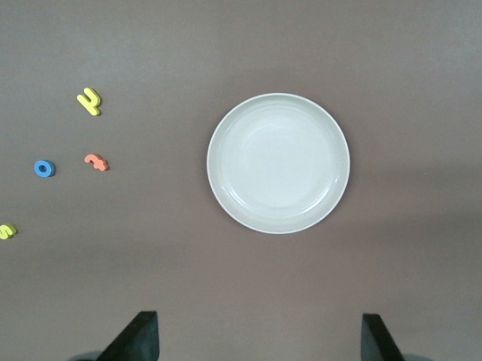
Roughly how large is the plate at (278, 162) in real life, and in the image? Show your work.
Physical size ≈ 19.8 cm
Edge pixels: (207, 163), (349, 163)
Apparent size = 349 − 207 = 142 px
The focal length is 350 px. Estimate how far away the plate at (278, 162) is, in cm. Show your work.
Depth = focal length × physical size ÷ apparent size = 350 × 19.8 ÷ 142 = 48.8 cm
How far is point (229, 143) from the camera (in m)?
0.487
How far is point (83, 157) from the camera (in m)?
0.504
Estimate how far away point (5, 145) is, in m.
0.500
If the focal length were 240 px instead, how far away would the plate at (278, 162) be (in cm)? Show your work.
Depth = focal length × physical size ÷ apparent size = 240 × 19.8 ÷ 142 = 33.5 cm
